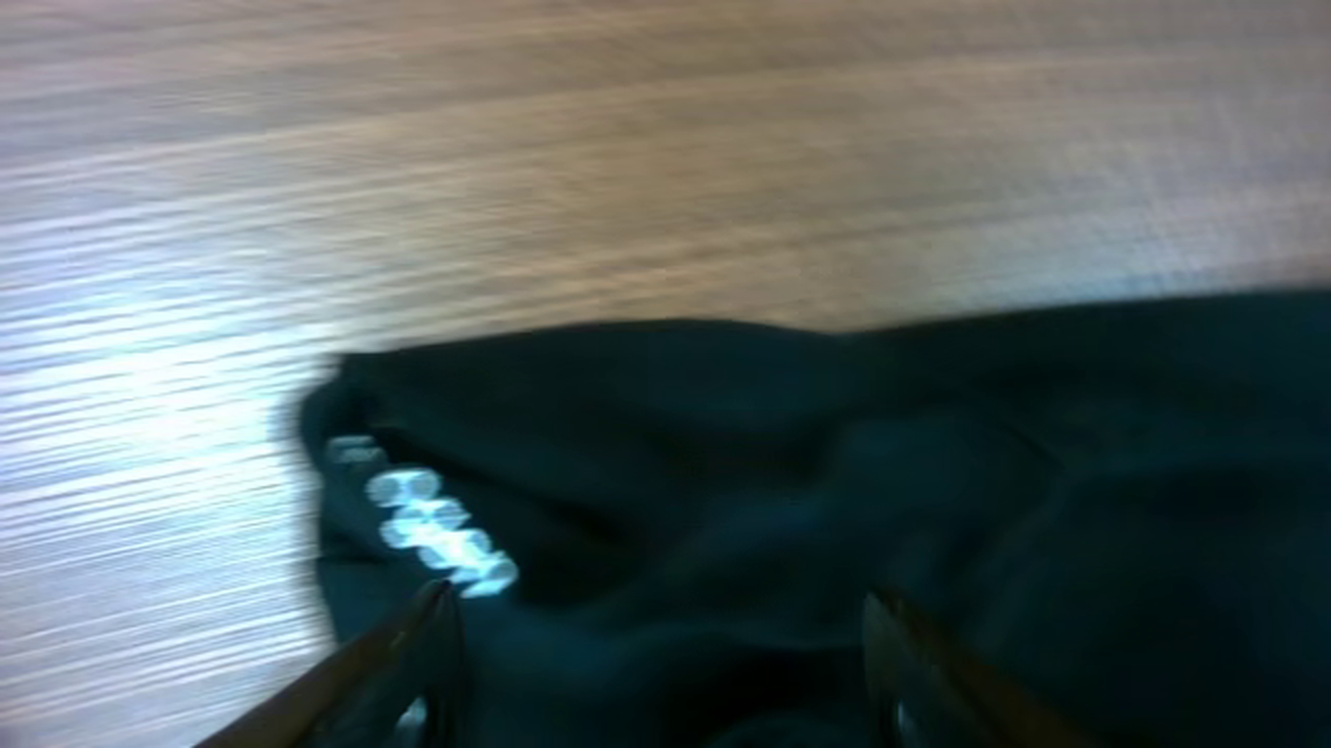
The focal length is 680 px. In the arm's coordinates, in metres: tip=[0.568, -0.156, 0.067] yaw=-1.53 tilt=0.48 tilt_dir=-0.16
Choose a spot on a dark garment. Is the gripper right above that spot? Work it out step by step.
Dark garment: pixel (1051, 468)
Spot straight below the gripper: (633, 517)
Gap right in the picture ~ 0.115 m
Gap up in the picture ~ 0.010 m
Picture right, in the arm's axes = (cos(yaw), sin(yaw)) = (cos(-1.53), sin(-1.53)) = (0.041, -0.999)
Picture up, in the arm's axes = (-sin(yaw), cos(yaw)) = (0.999, 0.041)
Move = gap right * picture right + gap up * picture up = 0.115 * (0.041, -0.999) + 0.010 * (0.999, 0.041) = (0.015, -0.114) m
Target = tip + move = (0.568, -0.156) + (0.015, -0.114) = (0.583, -0.270) m
Distance to move = sqrt(0.015**2 + (-0.114)**2) = 0.115 m
Lined up (within 0.02 m)? 0.115 >= 0.02, so no
